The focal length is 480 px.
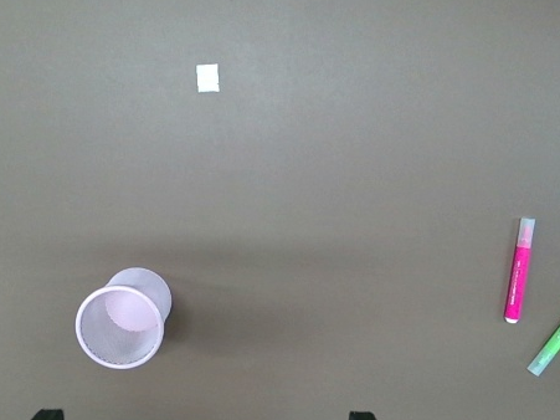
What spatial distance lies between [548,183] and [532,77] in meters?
0.13

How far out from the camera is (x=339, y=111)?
570mm

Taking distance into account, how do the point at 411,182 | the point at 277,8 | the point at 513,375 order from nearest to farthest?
the point at 277,8, the point at 411,182, the point at 513,375

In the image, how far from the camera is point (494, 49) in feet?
1.90

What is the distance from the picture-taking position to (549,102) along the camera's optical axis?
594mm

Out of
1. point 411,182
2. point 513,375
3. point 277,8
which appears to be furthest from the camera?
point 513,375

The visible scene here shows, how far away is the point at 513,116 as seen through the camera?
1.942 ft

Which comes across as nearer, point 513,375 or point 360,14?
point 360,14

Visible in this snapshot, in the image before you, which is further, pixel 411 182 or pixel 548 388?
pixel 548 388

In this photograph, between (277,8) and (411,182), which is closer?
(277,8)

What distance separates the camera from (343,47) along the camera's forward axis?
0.56 m

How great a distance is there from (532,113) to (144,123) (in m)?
0.45

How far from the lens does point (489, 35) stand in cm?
57.7

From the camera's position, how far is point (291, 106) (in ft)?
1.85

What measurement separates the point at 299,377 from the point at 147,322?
206 millimetres

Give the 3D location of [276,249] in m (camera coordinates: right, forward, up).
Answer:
(-0.006, 0.584, -0.048)

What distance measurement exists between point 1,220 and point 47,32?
0.22m

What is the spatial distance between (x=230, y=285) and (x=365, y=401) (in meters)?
0.24

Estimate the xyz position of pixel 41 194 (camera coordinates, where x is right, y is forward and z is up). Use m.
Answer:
(-0.282, 0.547, 0.019)

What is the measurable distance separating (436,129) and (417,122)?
0.95 inches

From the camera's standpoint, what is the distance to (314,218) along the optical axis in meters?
0.58

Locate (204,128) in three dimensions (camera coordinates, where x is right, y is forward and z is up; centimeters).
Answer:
(-8.8, 55.7, 9.3)

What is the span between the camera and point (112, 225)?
56.0 cm
